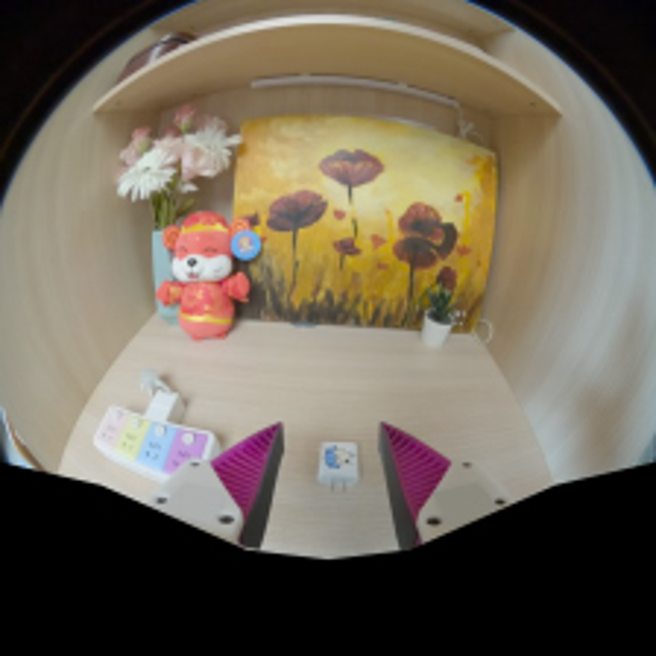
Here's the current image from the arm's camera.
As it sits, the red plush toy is 23.1 centimetres tall.
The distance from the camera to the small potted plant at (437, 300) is 47.8 centimetres.
